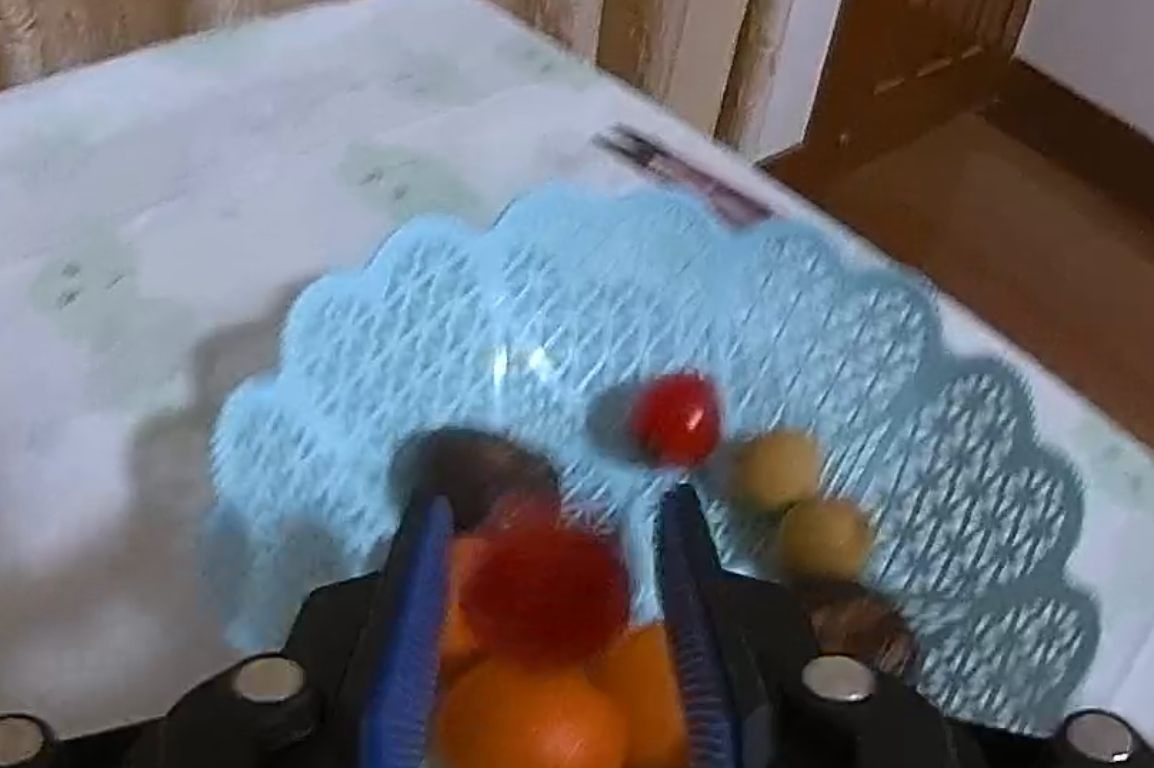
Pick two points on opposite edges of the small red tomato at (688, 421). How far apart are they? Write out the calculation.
Actual size ≈ 2.8 cm
Opposite edges: (628, 425), (722, 419)
Size in the image = √((722 − 628)² + (425 − 419)²) = 94 px
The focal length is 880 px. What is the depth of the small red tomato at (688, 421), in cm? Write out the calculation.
Distance = focal length × actual size / size in the image = 880 × 2.8 / 94 = 26.2 cm
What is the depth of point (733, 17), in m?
0.942
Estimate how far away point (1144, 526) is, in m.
0.257
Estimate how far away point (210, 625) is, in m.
0.209
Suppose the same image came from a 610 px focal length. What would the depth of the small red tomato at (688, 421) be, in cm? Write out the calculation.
Distance = focal length × actual size / size in the image = 610 × 2.8 / 94 = 18.2 cm
